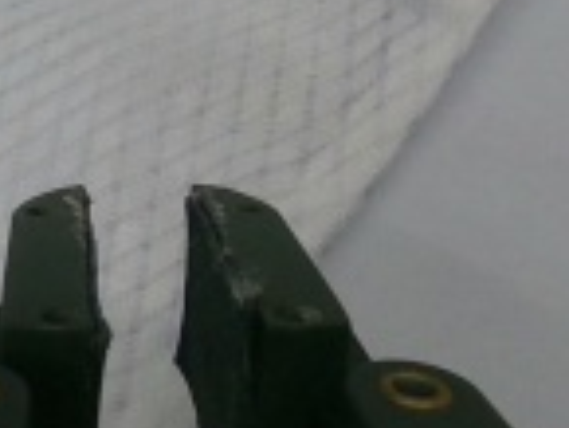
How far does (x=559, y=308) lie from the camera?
14.3 cm

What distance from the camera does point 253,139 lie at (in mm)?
153

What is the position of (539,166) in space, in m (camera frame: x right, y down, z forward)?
(0.041, -0.008, 0.154)

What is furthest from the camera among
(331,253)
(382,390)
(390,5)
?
(390,5)

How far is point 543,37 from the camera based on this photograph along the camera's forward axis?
0.547ft

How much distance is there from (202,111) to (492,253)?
0.177ft

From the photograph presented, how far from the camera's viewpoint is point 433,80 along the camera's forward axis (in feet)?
0.529

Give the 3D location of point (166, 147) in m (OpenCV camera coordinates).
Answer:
(-0.021, -0.012, 0.151)

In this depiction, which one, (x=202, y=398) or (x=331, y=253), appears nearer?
(x=202, y=398)

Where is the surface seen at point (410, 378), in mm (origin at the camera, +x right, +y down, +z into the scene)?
(10, 14, 76)

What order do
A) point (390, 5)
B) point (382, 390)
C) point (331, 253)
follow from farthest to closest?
point (390, 5), point (331, 253), point (382, 390)

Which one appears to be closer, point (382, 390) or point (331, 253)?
point (382, 390)

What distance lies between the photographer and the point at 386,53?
0.164 m

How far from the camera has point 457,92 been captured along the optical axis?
16.0 centimetres

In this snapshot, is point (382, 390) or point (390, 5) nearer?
point (382, 390)

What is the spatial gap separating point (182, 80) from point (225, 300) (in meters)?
0.082

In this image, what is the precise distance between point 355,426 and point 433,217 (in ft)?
0.266

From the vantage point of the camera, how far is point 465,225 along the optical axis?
14.8 cm

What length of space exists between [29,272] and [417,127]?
0.296 ft

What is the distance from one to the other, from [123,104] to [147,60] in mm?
11

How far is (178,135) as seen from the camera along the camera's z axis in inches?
6.01

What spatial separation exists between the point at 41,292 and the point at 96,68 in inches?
3.44

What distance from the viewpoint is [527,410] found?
0.135 m
